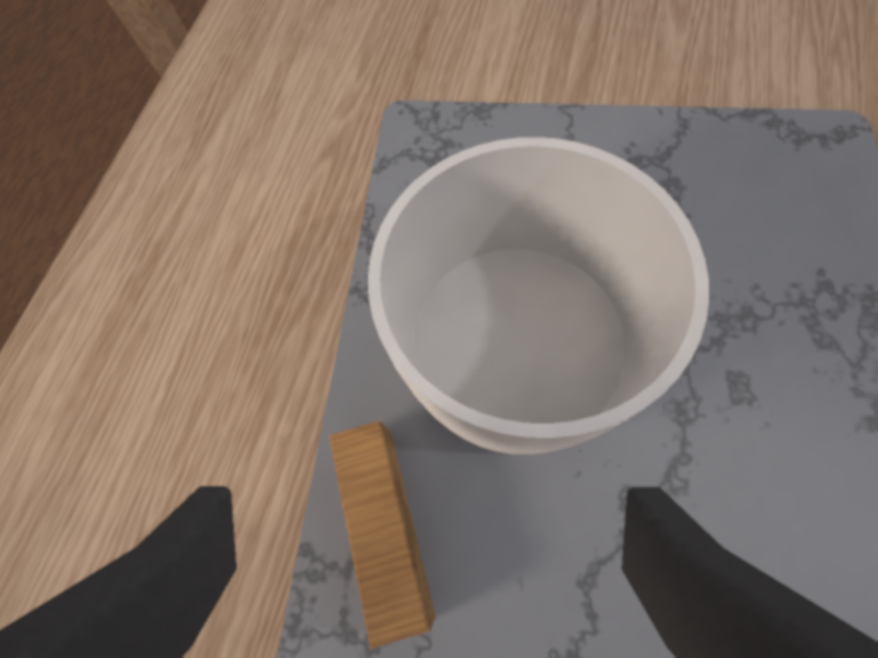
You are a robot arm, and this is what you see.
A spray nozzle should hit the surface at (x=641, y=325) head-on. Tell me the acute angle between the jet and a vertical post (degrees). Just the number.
85
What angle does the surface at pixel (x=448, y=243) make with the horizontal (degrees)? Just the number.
85
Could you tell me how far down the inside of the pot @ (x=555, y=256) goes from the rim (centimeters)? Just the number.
6.6
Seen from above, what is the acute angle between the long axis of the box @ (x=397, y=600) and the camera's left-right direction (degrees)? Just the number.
74
